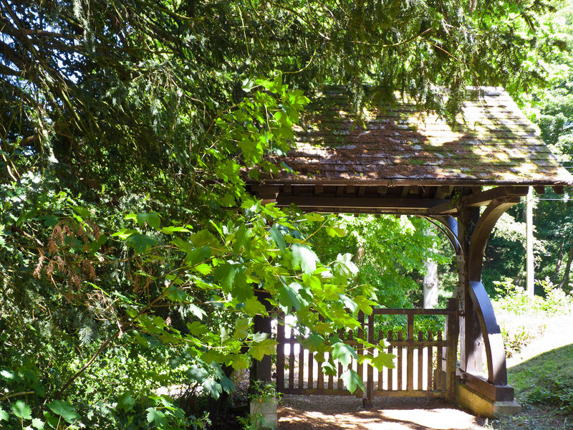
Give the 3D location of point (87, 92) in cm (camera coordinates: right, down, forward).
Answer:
(-132, -82, 339)

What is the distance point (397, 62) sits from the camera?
201 inches

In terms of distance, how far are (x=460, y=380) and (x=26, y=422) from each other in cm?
602

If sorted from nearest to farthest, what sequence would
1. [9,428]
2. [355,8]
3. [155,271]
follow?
[9,428], [155,271], [355,8]

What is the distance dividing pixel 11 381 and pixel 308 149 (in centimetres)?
428

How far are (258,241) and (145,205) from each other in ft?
7.87

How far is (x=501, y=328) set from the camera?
36.6 ft

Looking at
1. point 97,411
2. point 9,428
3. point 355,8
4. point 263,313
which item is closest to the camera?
point 263,313

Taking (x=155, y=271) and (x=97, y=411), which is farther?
(x=155, y=271)

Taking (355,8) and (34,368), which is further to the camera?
(355,8)

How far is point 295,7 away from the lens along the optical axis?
5.08 metres

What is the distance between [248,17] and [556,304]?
11517 millimetres

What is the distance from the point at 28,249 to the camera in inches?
119

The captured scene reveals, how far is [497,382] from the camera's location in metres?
6.41

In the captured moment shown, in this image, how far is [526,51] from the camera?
4891 mm

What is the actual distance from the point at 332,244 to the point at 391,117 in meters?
6.15

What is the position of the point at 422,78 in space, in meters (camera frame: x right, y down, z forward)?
(1.35, -1.35, 5.05)

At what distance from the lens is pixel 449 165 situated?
607cm

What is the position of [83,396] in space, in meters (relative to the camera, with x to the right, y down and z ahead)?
(-1.58, 1.41, 3.97)

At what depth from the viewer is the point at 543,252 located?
2941 cm

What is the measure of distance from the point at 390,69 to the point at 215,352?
396 cm

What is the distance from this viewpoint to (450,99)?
197 inches
